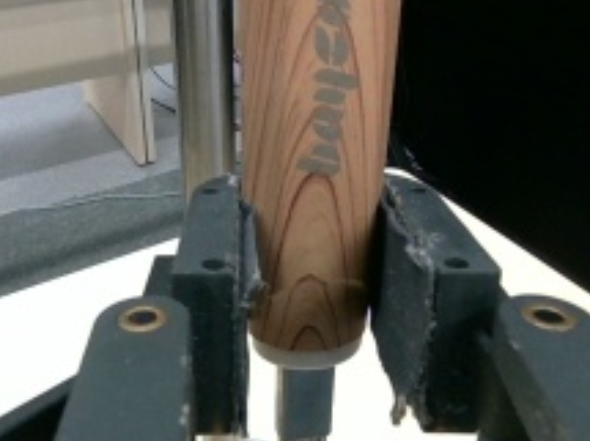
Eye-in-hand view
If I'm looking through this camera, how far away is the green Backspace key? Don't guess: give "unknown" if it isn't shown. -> unknown
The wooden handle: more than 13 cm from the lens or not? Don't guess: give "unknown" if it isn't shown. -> no
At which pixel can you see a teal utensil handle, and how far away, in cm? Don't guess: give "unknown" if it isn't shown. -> unknown
